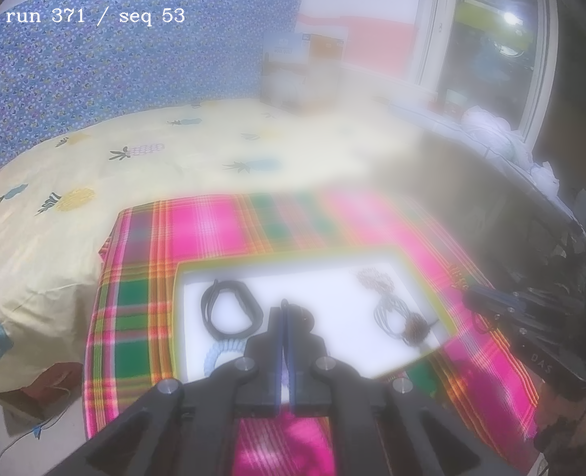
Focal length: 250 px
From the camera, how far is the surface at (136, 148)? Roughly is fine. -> 705 mm
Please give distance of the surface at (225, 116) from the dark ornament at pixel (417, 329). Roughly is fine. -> 1203 mm
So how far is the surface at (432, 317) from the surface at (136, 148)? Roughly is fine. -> 939 mm
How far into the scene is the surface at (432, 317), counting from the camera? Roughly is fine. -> 258 mm
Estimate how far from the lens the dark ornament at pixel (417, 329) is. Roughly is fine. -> 231 mm
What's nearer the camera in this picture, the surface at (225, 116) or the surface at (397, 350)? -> The surface at (397, 350)
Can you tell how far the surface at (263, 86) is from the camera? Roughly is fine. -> 1399 mm
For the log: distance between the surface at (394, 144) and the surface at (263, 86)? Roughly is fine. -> 905 mm
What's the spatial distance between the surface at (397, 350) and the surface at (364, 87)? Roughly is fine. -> 1477 mm
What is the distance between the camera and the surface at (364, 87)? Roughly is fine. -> 1247 mm
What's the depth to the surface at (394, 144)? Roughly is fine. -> 1141 mm
